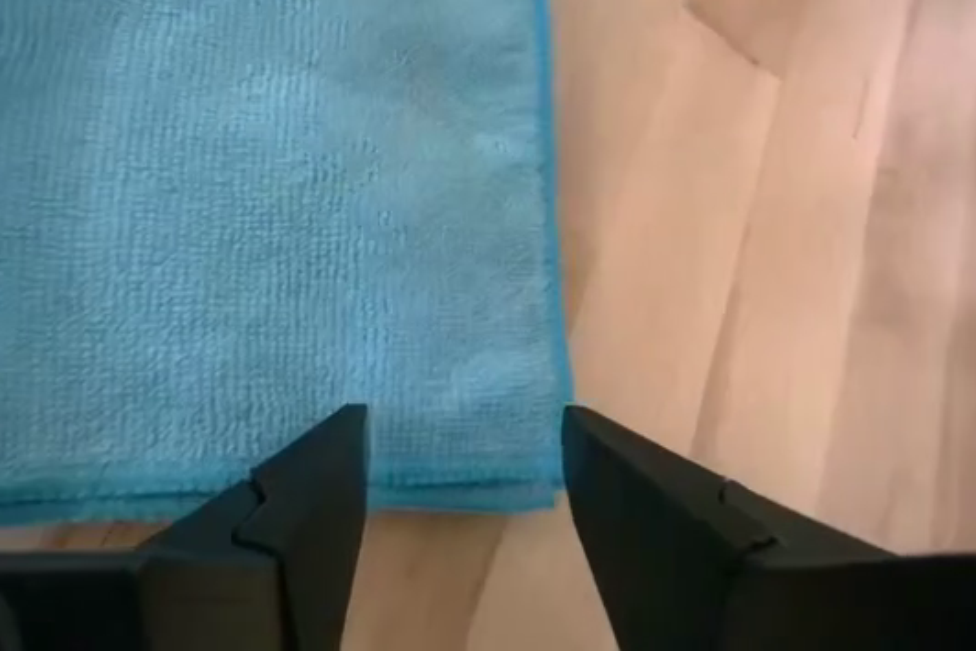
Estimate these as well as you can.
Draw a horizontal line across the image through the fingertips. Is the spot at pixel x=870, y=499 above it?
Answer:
nope
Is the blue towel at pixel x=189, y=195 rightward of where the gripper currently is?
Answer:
nope
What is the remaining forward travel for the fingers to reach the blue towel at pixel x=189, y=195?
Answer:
~2.7 centimeters
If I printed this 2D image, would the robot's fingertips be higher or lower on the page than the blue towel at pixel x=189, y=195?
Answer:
lower
